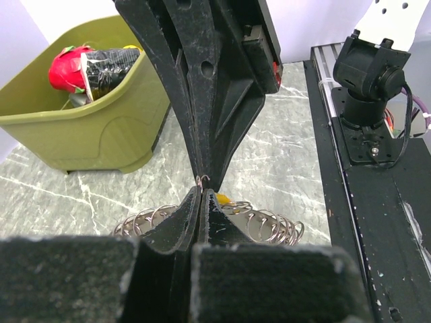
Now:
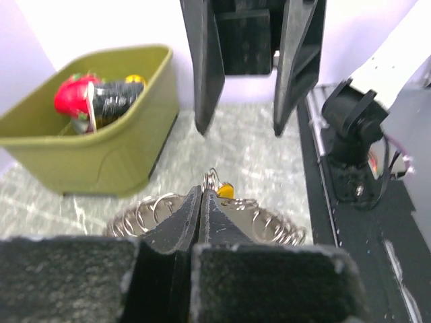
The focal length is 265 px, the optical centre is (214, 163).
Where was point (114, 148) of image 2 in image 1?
[112, 119]
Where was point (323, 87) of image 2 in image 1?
[332, 44]
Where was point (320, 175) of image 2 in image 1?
[331, 138]
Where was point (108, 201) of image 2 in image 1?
[112, 176]
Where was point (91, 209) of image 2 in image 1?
[96, 185]
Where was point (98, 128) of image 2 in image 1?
[95, 100]
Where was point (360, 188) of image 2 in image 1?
[376, 148]
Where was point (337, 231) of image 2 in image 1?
[350, 196]
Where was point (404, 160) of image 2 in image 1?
[424, 116]
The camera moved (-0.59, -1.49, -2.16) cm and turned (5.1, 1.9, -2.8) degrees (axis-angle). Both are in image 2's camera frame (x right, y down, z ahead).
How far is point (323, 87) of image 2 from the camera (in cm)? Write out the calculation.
Same point in image 1: (332, 44)
Lens distortion: small
With the camera's turn undone = (332, 44) rotated by (-5.1, -1.9, 2.8) degrees = (323, 78)
Shift in y = 78 - 87 = -9 px, too small to triangulate
Estimated depth ≈ 70.7 cm
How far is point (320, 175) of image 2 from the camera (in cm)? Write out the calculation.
Same point in image 1: (331, 138)
Lens distortion: small
With the camera's turn undone = (331, 138) rotated by (-5.1, -1.9, 2.8) degrees = (321, 167)
Shift in y = 167 - 175 = -8 px, too small to triangulate
Estimated depth ≈ 49.2 cm
